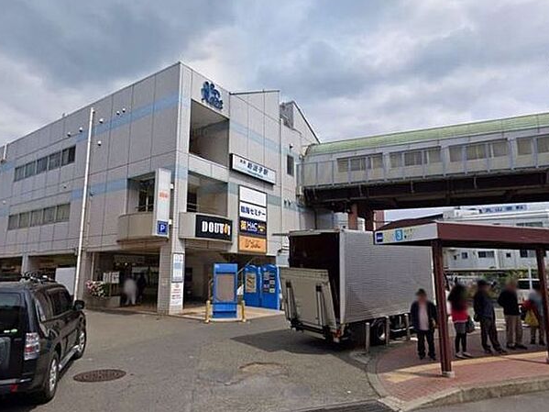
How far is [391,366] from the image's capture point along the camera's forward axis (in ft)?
28.3

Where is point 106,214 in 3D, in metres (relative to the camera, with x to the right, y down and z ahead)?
(-9.47, 0.47, 22.87)

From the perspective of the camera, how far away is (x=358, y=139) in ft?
104

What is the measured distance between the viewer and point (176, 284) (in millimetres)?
18726

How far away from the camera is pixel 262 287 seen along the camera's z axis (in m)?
21.6

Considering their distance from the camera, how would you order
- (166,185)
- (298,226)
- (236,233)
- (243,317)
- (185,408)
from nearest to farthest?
(185,408) → (243,317) → (166,185) → (236,233) → (298,226)

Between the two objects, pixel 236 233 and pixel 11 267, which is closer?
pixel 236 233

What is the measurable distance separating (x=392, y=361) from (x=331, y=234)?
329cm

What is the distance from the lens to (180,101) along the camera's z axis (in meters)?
20.4

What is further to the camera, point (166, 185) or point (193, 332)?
point (166, 185)

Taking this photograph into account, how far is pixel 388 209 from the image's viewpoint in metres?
34.3

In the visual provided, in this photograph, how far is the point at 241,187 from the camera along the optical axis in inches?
928

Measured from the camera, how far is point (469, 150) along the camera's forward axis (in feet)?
86.5

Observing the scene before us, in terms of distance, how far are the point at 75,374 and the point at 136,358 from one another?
66.9 inches

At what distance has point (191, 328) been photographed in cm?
1432

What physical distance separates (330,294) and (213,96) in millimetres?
15588

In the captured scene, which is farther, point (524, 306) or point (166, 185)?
point (166, 185)

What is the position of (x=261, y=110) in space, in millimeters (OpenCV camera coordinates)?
(-844, -6258, 26608)

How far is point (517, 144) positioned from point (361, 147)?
9982 millimetres

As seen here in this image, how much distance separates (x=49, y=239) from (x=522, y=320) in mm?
26910

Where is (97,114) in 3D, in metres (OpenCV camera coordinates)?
(-10.93, -5.66, 24.99)

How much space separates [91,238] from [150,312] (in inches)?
280

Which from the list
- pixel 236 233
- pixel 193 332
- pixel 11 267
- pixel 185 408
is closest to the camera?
pixel 185 408
